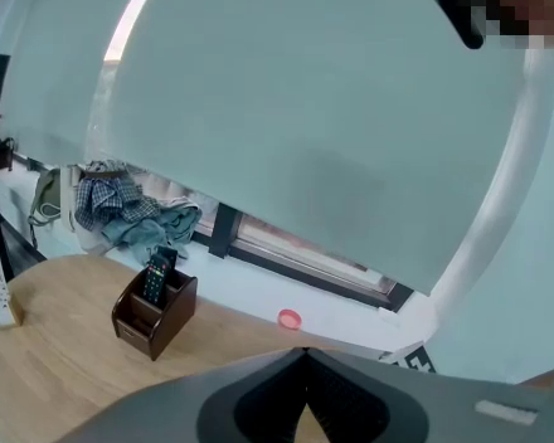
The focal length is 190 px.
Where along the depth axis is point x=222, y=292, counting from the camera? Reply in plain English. 62.8 centimeters from the camera.
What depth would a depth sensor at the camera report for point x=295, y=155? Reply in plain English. Approximately 63.3 centimeters.
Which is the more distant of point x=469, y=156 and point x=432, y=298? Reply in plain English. Point x=432, y=298, it's more distant.
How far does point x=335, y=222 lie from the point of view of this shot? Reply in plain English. The depth is 65.1 centimeters.
